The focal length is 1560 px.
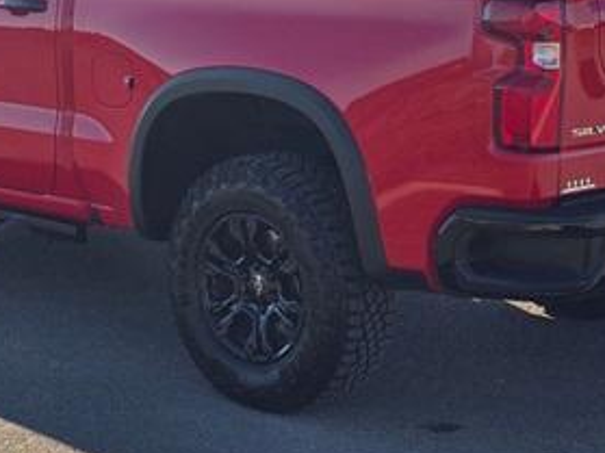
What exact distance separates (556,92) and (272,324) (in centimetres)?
134

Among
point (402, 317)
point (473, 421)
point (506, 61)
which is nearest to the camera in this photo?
point (506, 61)

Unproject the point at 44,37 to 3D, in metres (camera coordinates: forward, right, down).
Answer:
(5.54, -0.93, -0.68)

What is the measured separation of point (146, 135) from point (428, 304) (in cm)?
178

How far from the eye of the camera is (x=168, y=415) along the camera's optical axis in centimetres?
521

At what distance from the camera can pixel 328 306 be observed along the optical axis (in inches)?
194

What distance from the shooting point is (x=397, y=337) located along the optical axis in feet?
20.1

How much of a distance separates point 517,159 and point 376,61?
534mm

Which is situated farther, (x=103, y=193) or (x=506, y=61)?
(x=103, y=193)

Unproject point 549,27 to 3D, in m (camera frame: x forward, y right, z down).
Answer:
(4.35, 0.69, -0.55)

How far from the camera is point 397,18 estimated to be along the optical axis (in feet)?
15.0

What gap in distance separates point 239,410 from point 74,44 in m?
1.40

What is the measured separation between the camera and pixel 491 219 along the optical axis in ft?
14.6

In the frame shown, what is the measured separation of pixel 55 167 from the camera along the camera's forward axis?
5.66m

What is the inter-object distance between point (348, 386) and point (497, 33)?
4.43 feet

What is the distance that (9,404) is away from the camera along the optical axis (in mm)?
5275

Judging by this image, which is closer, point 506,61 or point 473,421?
point 506,61

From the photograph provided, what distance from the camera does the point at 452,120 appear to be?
450 cm

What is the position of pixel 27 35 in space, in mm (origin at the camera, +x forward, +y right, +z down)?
(5597, -999, -691)

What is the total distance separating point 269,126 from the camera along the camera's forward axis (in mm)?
5281

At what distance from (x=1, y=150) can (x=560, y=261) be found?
7.63 ft

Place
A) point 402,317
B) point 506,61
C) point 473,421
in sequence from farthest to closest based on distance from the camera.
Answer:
1. point 402,317
2. point 473,421
3. point 506,61
